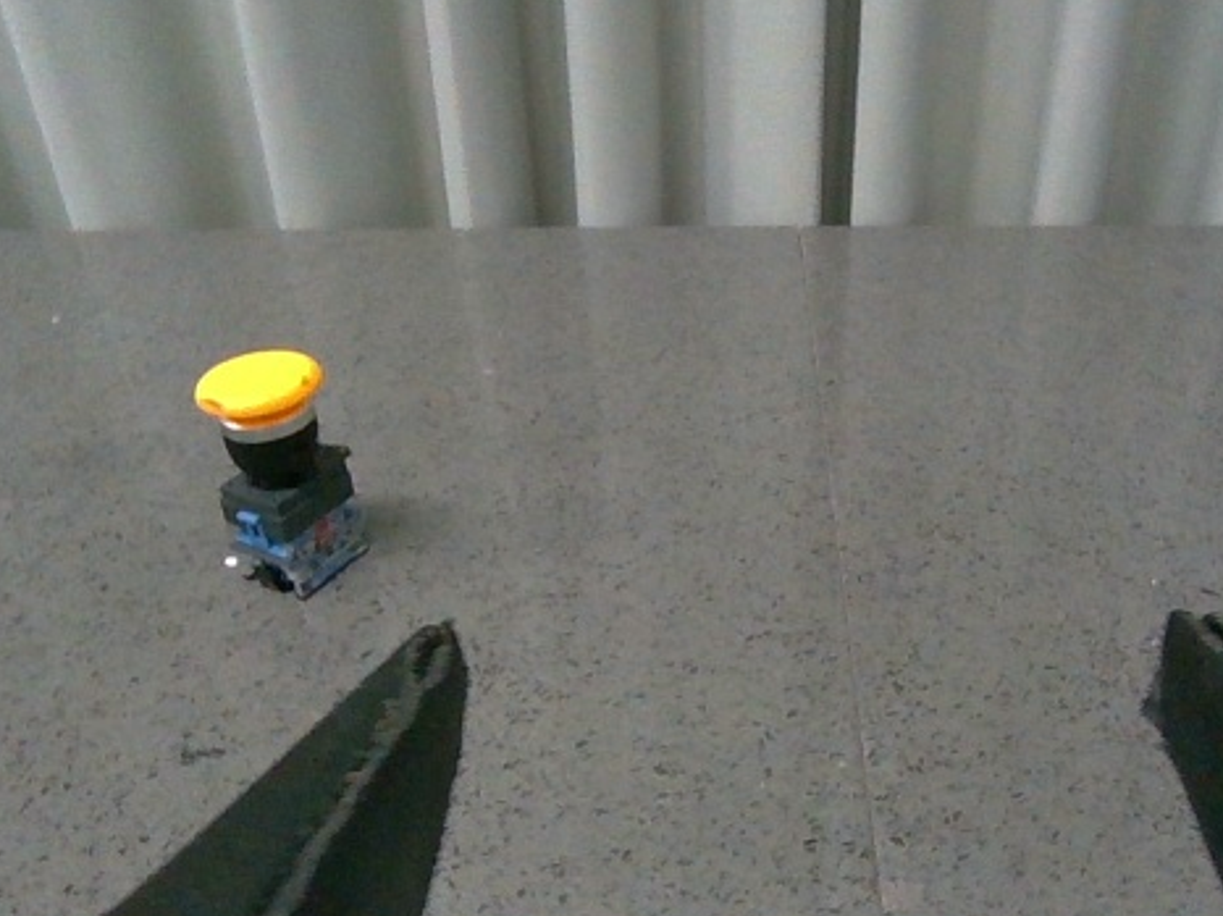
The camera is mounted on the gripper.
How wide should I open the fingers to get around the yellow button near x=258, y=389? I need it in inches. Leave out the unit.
1.5
